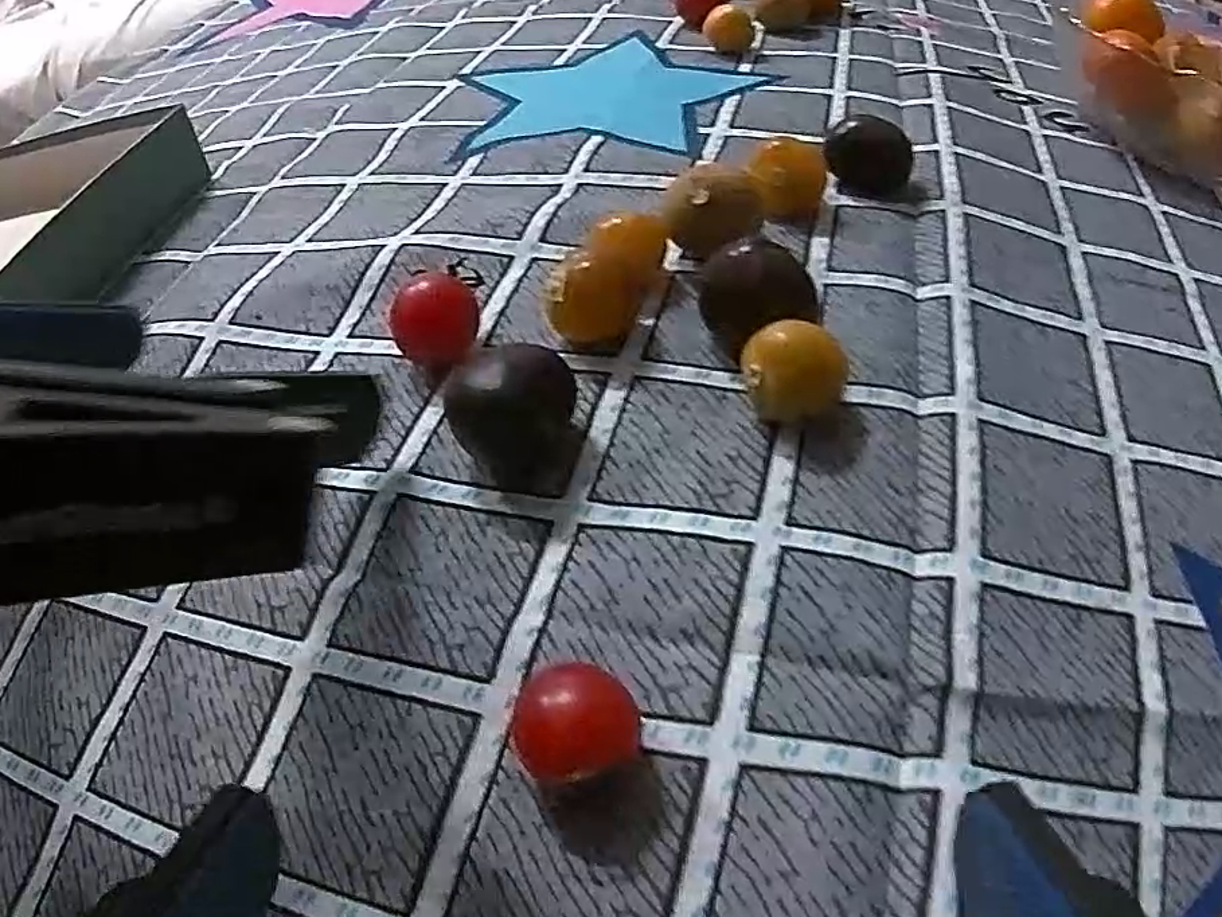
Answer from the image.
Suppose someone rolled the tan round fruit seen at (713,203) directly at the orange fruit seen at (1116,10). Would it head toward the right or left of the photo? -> Right.
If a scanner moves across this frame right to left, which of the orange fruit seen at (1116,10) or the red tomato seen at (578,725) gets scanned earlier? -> The orange fruit.
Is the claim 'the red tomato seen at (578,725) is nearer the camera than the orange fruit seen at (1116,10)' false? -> No.
